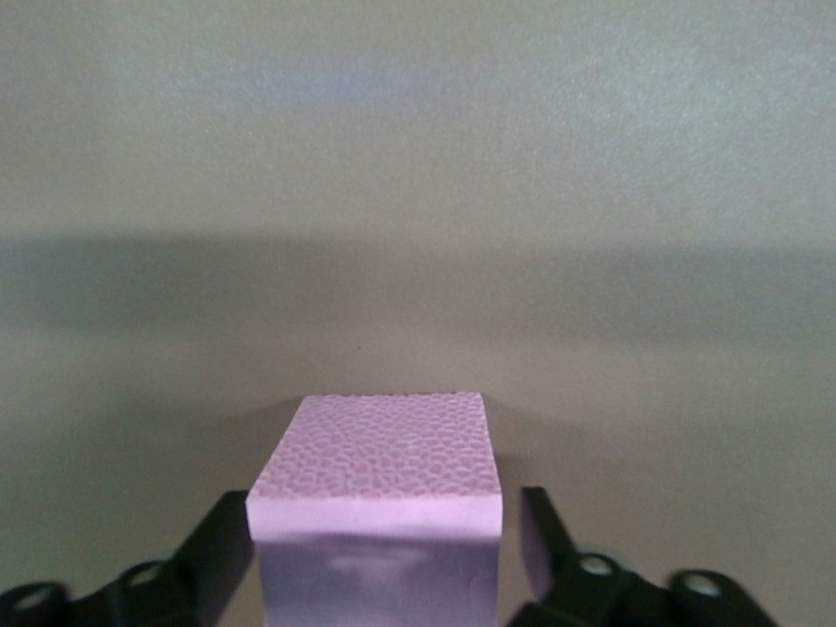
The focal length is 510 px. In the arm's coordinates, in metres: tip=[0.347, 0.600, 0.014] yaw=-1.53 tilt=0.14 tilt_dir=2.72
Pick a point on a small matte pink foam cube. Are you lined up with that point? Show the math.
Small matte pink foam cube: at (375, 499)
Spot straight below the gripper: (387, 499)
Gap right in the image ≈ 0.002 m
Gap up in the image ≈ 0.029 m
Image right, in the arm's axes = (cos(yaw), sin(yaw)) = (cos(-1.53), sin(-1.53)) = (0.041, -0.999)
Image up, in the arm's axes = (-sin(yaw), cos(yaw)) = (0.999, 0.041)
Move = gap right · image right + gap up · image up = 0.002 · (0.041, -0.999) + 0.029 · (0.999, 0.041) = (0.029, -0.001) m
New position = tip + move = (0.347, 0.600) + (0.029, -0.001) = (0.376, 0.599) m
Distance to move = √(0.029² + (-0.001)²) = 0.029 m
Lined up (within 0.02 m)? 0.029 ≥ 0.02, so no
